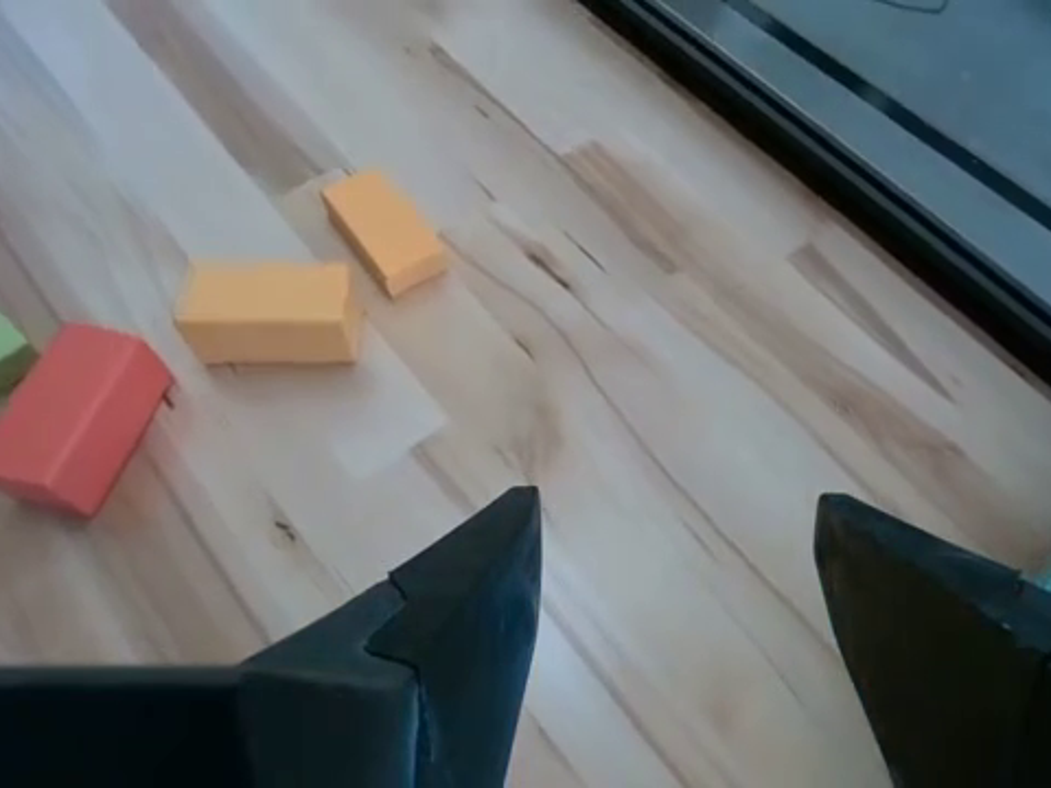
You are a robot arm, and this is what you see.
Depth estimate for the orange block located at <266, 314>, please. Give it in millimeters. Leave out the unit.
268

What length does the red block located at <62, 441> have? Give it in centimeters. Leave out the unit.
6.4

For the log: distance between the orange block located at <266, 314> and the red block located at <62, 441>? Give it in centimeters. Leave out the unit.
7.7

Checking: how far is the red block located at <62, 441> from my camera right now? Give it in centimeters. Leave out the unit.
23.4

